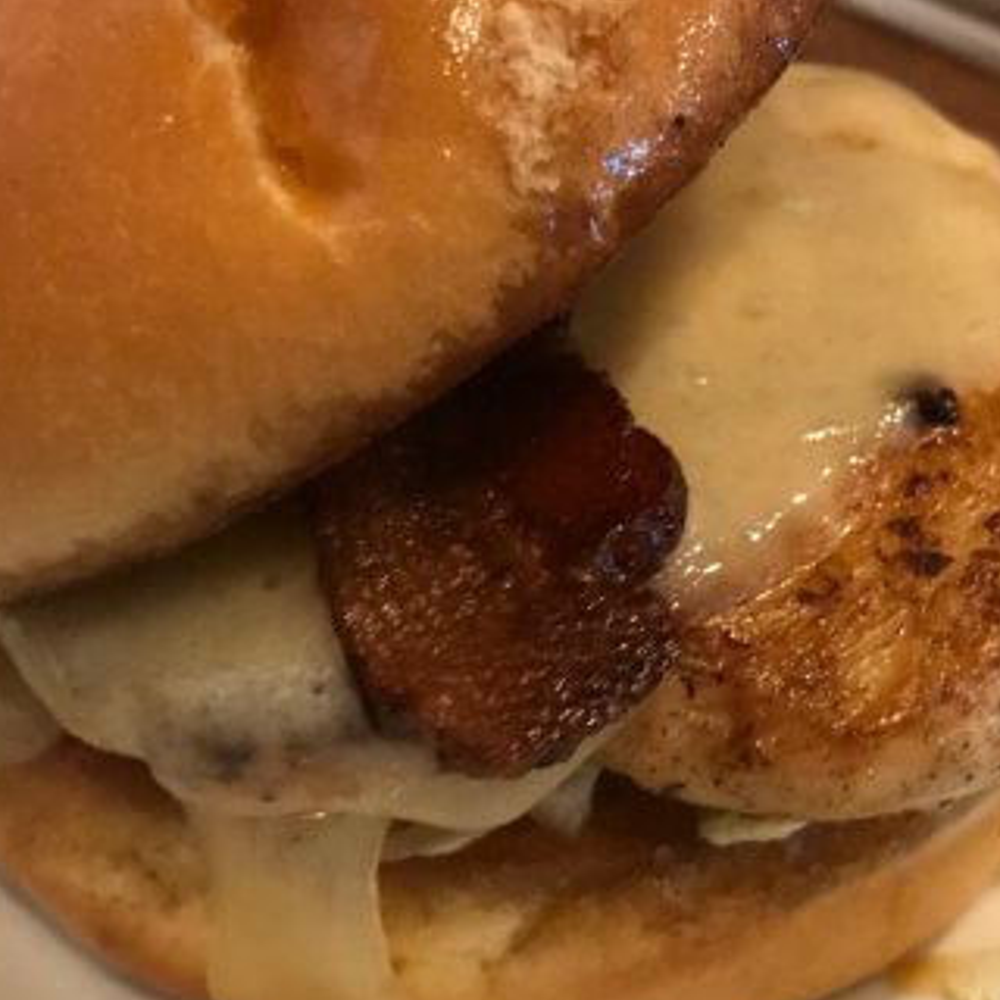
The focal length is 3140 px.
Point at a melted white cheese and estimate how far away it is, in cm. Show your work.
Pixel: (764, 464)
Edges: (201, 820), (998, 164)
Apparent span = sqrt((998 - 201)^2 + (820 - 164)^2) = 1032 px
Actual span: about 9.9 cm
Distance from the camera = focal length * actual span / apparent span = 3140 * 9.9 / 1032 = 30.1 cm
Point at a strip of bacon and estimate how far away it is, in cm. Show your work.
Pixel: (504, 564)
Edges: (457, 770), (557, 335)
Apparent span = sqrt((557 - 457)^2 + (770 - 335)^2) = 446 px
Actual span: about 4.0 cm
Distance from the camera = focal length * actual span / apparent span = 3140 * 4.0 / 446 = 28.2 cm
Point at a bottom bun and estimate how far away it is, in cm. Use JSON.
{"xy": [517, 901], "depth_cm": 30.5}
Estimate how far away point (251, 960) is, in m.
0.301
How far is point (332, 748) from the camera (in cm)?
28.2
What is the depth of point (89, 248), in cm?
26.2
